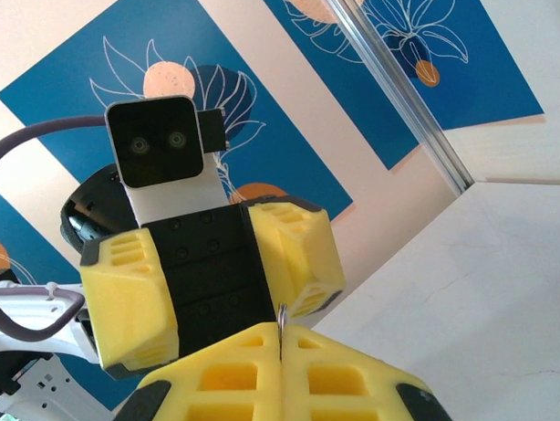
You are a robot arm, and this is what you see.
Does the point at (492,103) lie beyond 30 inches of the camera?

no

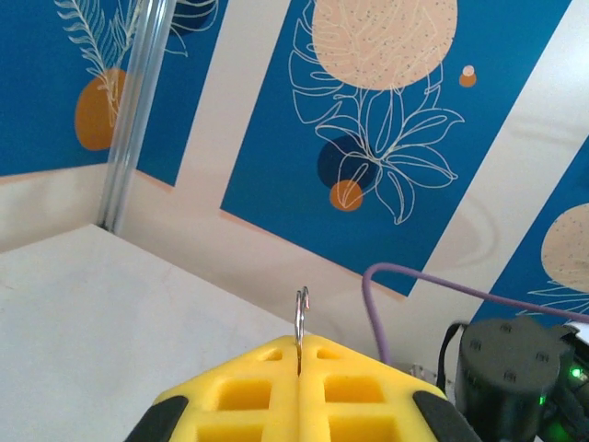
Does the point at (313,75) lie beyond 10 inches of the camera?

yes

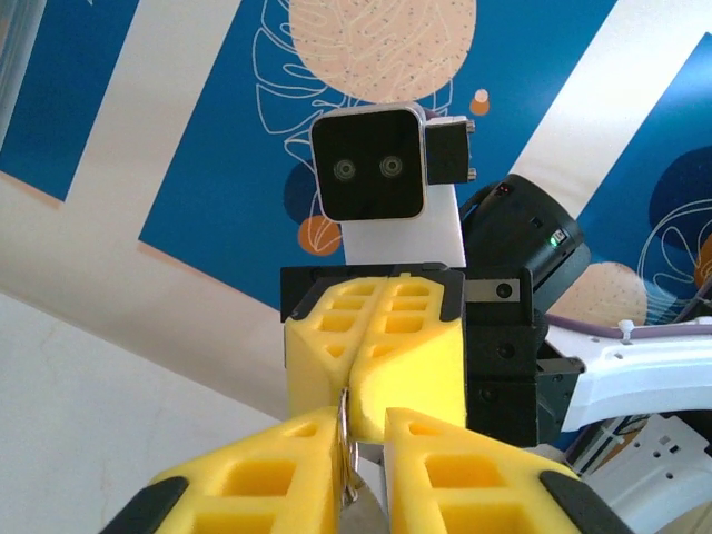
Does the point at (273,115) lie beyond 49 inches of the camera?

no

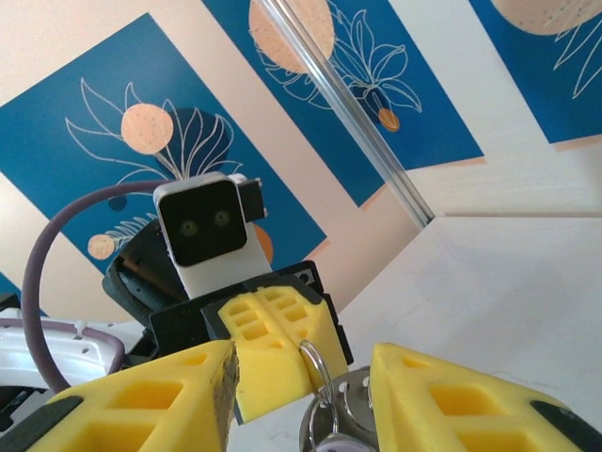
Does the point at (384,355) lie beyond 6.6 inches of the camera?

no

